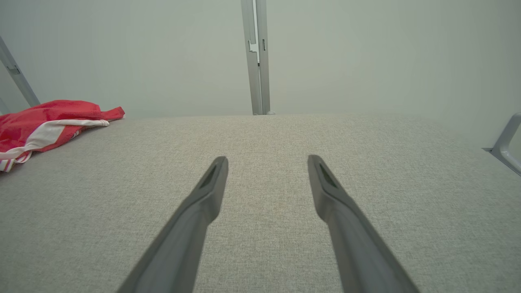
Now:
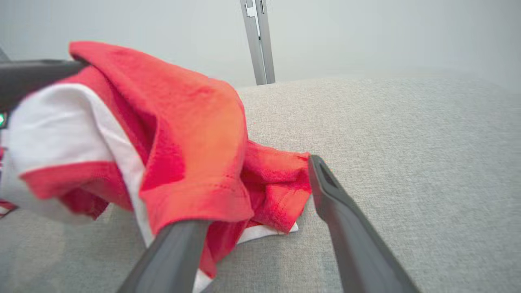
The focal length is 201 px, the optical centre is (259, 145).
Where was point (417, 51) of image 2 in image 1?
[399, 97]
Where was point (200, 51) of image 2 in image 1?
[203, 77]
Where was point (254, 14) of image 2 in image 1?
[256, 49]
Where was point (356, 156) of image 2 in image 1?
hidden
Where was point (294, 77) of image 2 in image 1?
[288, 108]
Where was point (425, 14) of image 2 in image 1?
[407, 65]
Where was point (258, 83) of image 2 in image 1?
[254, 112]
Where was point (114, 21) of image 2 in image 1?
[125, 41]
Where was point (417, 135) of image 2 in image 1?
[385, 178]
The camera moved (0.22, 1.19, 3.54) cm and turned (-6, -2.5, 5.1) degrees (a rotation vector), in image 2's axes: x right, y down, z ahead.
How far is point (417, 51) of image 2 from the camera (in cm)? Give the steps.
Same point in image 1: (399, 97)
Lens distortion: too large to triangulate
Depth by eye ≈ 64.7 cm
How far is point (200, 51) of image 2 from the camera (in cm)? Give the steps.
Same point in image 1: (203, 77)
Lens distortion: small
With the camera's turn undone = (203, 77) rotated by (6, 2.5, -5.1) degrees = (203, 59)
Parallax in y = 59 − 51 = 8 px, too small to triangulate
Depth by eye ≈ 70.0 cm
